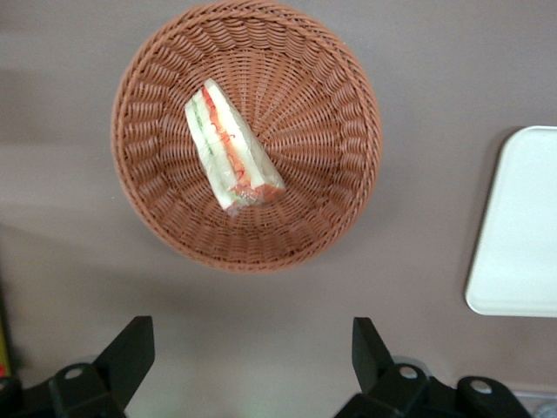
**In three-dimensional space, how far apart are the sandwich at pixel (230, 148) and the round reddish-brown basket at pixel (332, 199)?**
15.0 centimeters.

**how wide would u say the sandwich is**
5.8 centimeters.

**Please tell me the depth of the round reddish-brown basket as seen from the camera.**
41.1 centimeters.

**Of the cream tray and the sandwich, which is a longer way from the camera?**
The cream tray.

